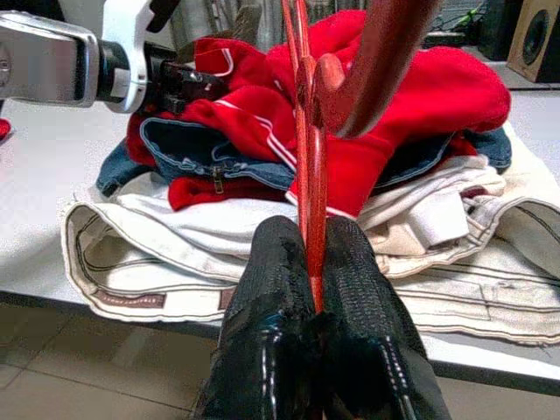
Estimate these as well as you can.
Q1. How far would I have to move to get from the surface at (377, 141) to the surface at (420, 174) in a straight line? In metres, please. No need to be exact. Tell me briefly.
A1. Taking depth into account, the surface at (377, 141) and the surface at (420, 174) are 0.07 m apart.

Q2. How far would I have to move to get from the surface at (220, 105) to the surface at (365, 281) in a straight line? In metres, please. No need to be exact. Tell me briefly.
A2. Taking depth into account, the surface at (220, 105) and the surface at (365, 281) are 0.27 m apart.

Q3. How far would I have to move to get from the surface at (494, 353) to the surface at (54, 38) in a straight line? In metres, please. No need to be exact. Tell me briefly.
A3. Taking depth into account, the surface at (494, 353) and the surface at (54, 38) are 0.37 m apart.

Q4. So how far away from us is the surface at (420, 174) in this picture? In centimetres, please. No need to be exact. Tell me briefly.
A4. From the lens, the surface at (420, 174) is about 28 cm away.

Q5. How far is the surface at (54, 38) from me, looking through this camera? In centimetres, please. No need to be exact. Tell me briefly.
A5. The range from the camera to the surface at (54, 38) is 24 cm.

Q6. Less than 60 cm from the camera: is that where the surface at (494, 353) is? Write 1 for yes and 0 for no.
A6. 1

